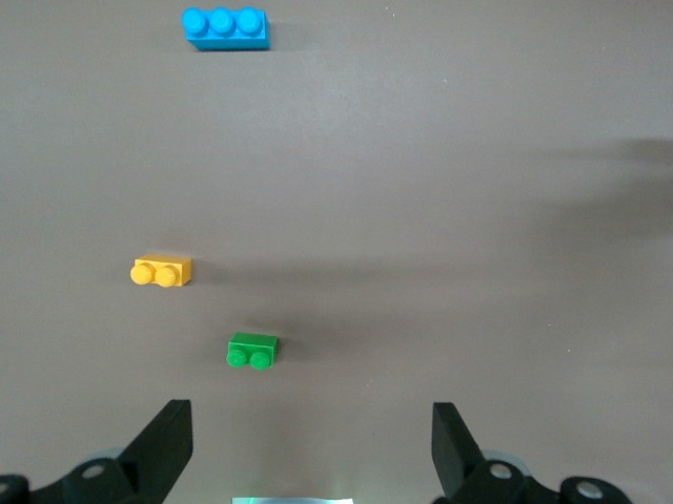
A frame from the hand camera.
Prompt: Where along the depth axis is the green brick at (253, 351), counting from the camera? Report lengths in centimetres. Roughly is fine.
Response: About 56 cm.

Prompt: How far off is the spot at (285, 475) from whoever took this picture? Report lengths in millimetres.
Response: About 647 mm.

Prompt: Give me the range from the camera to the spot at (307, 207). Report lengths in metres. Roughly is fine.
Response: About 0.56 m.

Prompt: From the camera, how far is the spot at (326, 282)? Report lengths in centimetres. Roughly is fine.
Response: About 58 cm.

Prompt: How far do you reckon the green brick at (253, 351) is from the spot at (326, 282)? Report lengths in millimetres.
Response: About 138 mm.

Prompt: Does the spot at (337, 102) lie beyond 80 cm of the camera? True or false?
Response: False.

